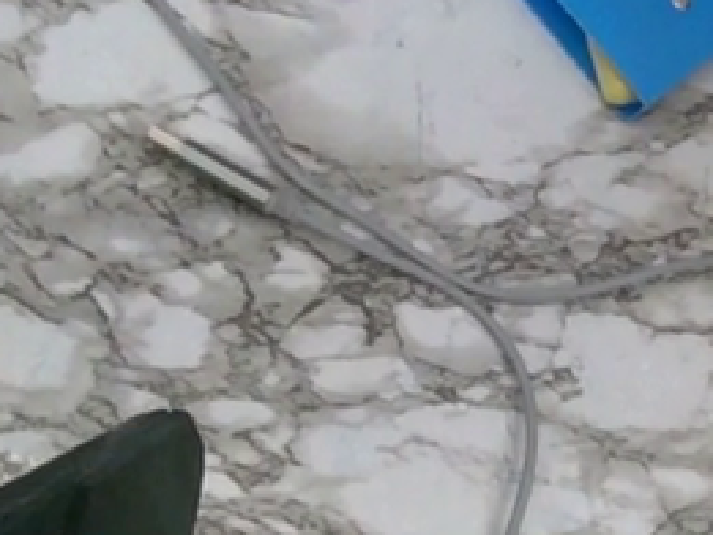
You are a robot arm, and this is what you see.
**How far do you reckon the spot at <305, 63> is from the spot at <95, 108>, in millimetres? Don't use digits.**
seventy-two millimetres

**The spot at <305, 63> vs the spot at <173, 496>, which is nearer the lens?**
the spot at <173, 496>

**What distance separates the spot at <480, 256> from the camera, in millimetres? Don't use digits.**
three hundred seventy-one millimetres

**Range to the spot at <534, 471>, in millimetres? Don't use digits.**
three hundred forty-three millimetres

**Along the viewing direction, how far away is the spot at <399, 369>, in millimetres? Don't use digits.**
three hundred fifty-eight millimetres

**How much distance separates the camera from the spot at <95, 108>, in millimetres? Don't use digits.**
three hundred seventy-three millimetres

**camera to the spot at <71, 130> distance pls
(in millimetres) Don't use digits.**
three hundred seventy millimetres

